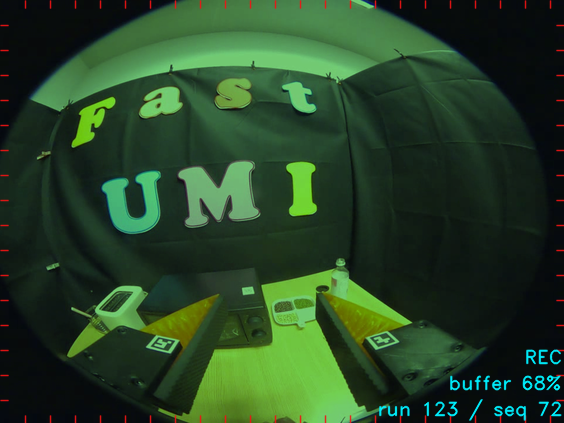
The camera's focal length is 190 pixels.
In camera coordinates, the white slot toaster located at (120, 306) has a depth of 33.2 cm.
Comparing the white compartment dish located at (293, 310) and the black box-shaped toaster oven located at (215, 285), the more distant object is the white compartment dish.
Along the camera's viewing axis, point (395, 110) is 77.7 cm out.
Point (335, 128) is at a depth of 107.6 cm.
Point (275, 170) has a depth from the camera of 94.4 cm.
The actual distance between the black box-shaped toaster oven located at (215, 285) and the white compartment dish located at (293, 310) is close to 28.1 cm.
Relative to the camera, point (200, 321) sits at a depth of 9.3 cm.
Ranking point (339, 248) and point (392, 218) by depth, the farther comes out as point (339, 248).
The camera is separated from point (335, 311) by 10.5 cm.
